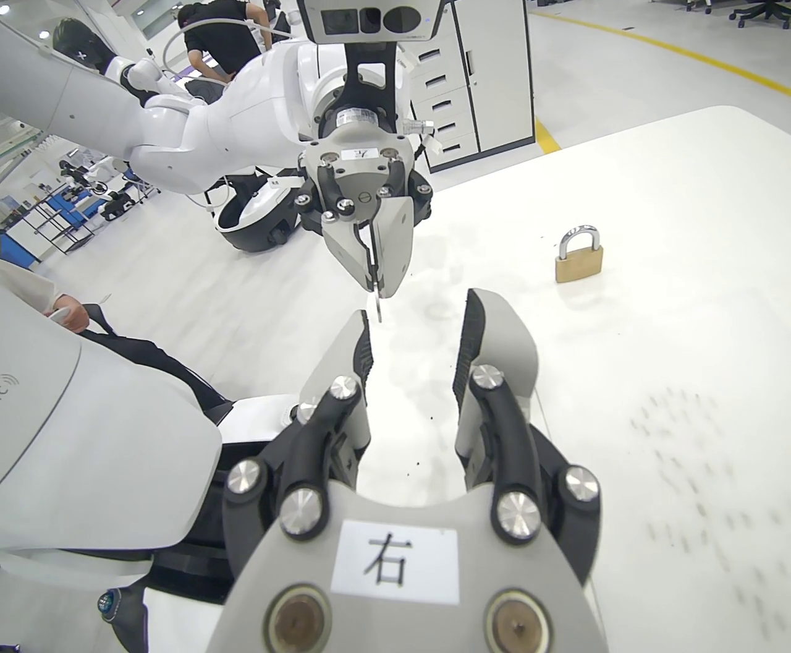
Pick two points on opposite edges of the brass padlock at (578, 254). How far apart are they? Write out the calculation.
Actual size ≈ 4.3 cm
Edge pixels: (558, 254), (602, 254)
Size in the image = 602 − 558 = 44 px
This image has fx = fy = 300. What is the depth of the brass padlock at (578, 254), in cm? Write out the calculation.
Depth = focal length × actual size / size in the image = 300 × 4.3 / 44 = 29.3 cm
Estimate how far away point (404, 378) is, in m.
0.312
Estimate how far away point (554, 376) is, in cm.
25.3
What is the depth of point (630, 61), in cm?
249.4
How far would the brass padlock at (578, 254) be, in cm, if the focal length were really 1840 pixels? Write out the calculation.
Depth = focal length × actual size / size in the image = 1840 × 4.3 / 44 = 179.8 cm
